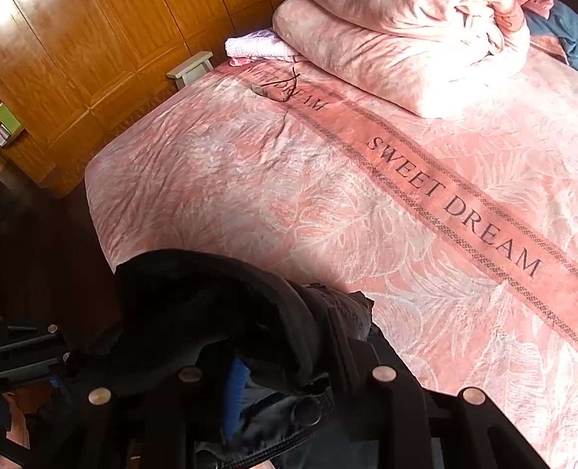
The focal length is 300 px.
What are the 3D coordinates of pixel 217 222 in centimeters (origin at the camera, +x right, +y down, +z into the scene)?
(-13.5, -2.2, 56.4)

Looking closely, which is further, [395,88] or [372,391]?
[395,88]

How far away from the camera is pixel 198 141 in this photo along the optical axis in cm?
71.9

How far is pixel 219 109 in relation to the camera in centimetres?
77.9

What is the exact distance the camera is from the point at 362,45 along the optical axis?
22.91 inches

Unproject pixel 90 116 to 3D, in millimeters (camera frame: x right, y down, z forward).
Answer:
(-1271, -777, 1540)

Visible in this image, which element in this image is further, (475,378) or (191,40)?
(191,40)

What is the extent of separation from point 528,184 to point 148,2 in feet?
6.56

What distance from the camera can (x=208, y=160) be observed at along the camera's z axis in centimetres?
66.7

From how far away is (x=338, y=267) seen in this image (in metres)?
0.46

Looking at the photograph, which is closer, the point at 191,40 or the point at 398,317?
the point at 398,317

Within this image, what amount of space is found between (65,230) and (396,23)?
2042mm

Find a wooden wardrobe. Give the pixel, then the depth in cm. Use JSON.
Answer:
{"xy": [98, 20], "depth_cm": 115.8}

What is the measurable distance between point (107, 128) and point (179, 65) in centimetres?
63.1

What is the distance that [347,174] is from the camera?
21.57 inches

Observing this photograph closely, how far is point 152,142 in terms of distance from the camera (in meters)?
0.79

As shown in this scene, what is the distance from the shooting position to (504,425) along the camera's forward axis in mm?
52

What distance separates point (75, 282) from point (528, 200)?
1.88 metres

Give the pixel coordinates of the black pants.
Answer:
(236, 311)
